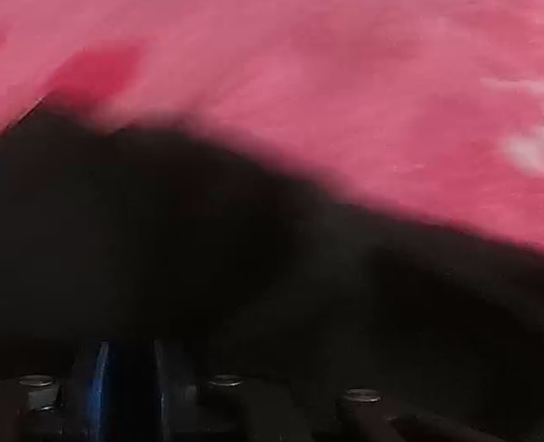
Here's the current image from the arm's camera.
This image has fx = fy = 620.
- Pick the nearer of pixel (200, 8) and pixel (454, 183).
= pixel (454, 183)
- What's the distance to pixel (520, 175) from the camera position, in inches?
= 7.7
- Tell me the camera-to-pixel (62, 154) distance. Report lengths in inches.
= 8.4
